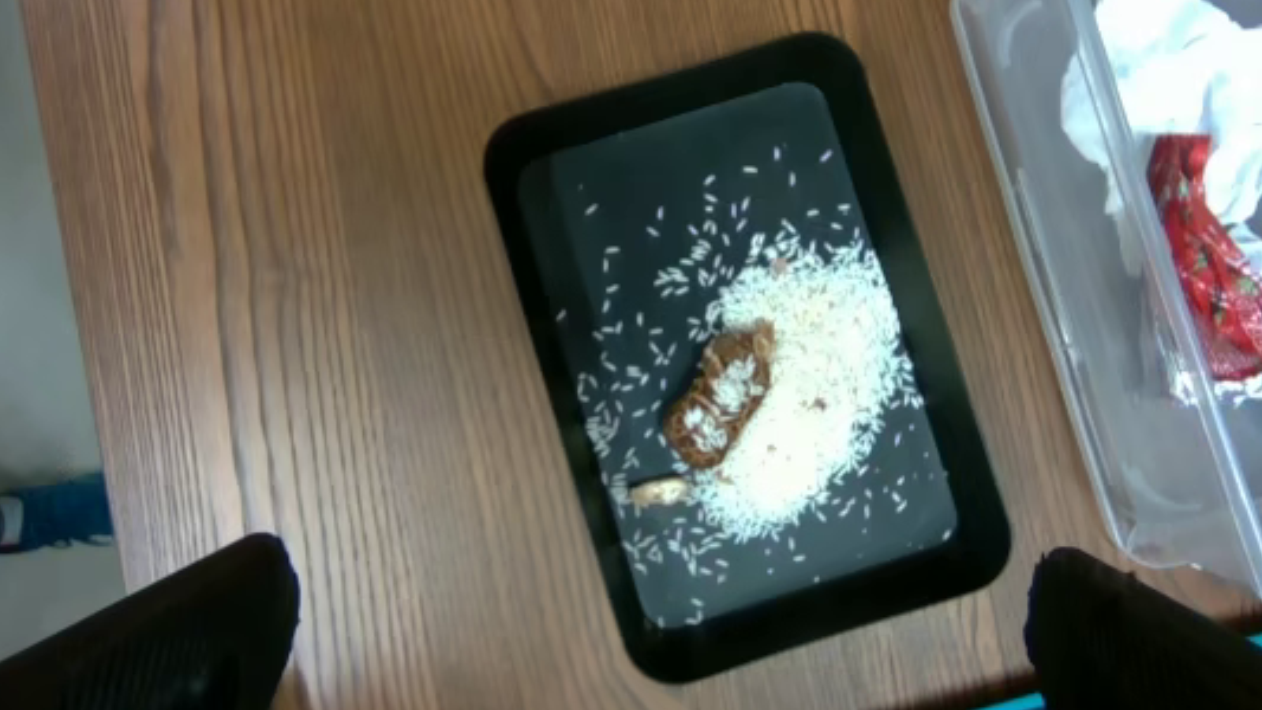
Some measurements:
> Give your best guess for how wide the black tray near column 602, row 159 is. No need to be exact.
20 centimeters
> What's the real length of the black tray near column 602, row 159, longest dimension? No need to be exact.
29 centimeters
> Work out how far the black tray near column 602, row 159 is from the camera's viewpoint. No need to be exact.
40 centimeters
